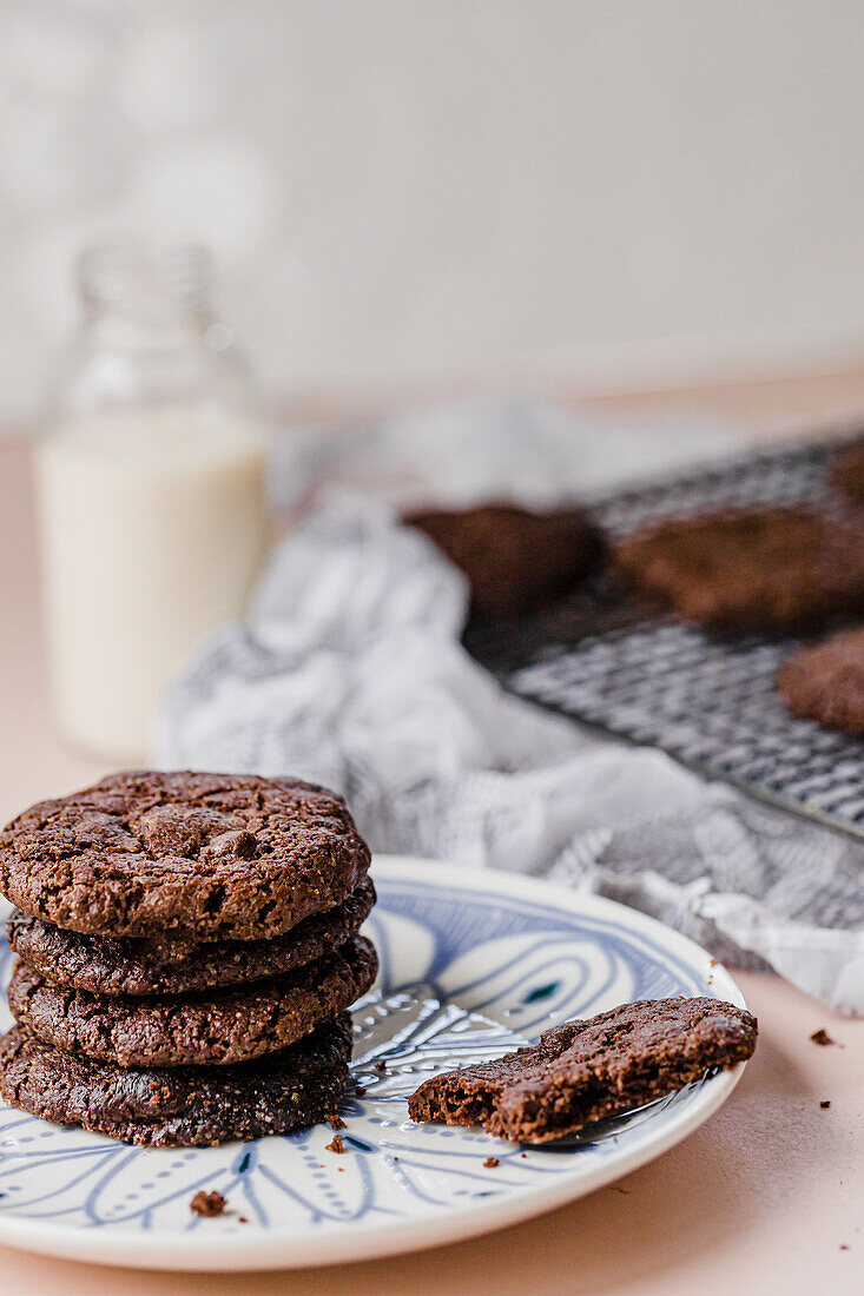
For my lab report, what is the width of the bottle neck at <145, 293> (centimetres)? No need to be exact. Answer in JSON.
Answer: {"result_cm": 4}
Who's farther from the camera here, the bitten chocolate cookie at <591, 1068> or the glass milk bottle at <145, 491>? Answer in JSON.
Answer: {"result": "glass milk bottle"}
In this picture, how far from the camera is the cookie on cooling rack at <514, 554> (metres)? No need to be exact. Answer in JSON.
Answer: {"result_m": 0.73}
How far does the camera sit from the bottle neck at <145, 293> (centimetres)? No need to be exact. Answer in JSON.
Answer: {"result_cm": 69}
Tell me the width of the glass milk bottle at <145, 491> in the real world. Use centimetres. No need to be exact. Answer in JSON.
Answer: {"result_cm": 7}
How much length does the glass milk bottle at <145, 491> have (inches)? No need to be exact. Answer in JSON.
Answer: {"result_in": 6}
